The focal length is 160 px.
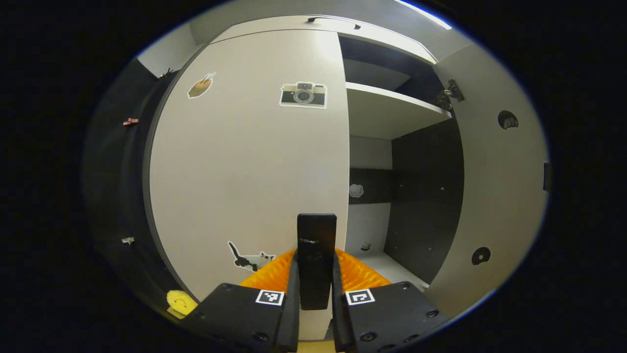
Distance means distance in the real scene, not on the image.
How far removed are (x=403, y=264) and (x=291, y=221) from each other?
0.436 meters

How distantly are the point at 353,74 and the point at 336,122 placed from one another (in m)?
0.323

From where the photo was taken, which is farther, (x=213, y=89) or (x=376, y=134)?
(x=376, y=134)

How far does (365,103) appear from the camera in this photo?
0.751 ft

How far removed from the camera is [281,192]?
0.142m

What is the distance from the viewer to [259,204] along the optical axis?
140mm

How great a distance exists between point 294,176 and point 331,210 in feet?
0.162

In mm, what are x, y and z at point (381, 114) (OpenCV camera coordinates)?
(136, -145, 266)

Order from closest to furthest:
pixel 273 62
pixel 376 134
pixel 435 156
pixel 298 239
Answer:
1. pixel 298 239
2. pixel 273 62
3. pixel 435 156
4. pixel 376 134

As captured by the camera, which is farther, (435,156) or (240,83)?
(435,156)

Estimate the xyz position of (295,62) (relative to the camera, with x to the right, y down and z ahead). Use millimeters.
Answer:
(-22, -165, 143)

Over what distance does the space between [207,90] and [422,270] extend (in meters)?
0.576

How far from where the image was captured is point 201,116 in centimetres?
13.2

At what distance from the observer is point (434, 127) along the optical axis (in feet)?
0.835

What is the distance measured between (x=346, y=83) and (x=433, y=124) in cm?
23.3

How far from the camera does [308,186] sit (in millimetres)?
143

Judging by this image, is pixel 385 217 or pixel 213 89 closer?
pixel 213 89

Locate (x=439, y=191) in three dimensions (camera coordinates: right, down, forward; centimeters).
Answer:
(27.3, 3.2, 25.5)

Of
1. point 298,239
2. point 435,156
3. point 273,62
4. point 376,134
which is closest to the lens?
point 298,239

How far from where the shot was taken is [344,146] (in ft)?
0.477

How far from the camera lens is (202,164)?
0.134 meters

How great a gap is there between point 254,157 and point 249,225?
0.075 metres

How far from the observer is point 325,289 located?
0.116m
